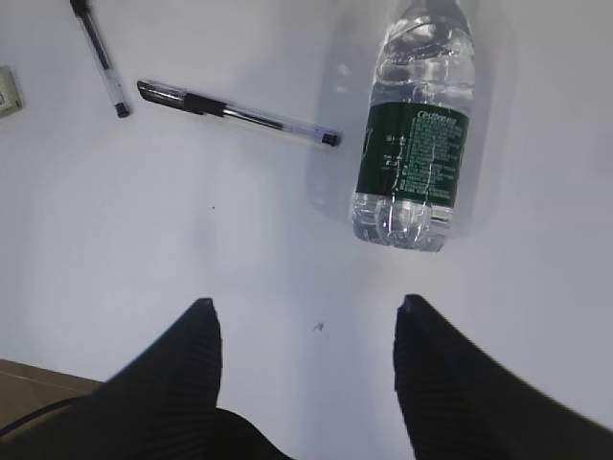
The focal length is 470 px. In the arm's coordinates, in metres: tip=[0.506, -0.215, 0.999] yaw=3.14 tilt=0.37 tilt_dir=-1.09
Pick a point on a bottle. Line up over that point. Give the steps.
Bottle: at (424, 76)
Spot straight below the gripper: (351, 217)
Gap right in the image ~ 0.043 m
Gap up in the image ~ 0.087 m
Image right, in the arm's axes = (cos(yaw), sin(yaw)) = (cos(3.14), sin(3.14)) = (-1.000, 0.002)
Image up, in the arm's axes = (-sin(yaw), cos(yaw)) = (-0.002, -1.000)
Move = gap right * image right + gap up * image up = 0.043 * (-1.000, 0.002) + 0.087 * (-0.002, -1.000) = (-0.043, -0.087) m
Target = tip + move = (0.506, -0.215) + (-0.043, -0.087) = (0.463, -0.302) m
Length of the move = sqrt((-0.043)**2 + (-0.087)**2) = 0.097 m
Lined up before moving (within 0.02 m)? 0.097 >= 0.02, so no
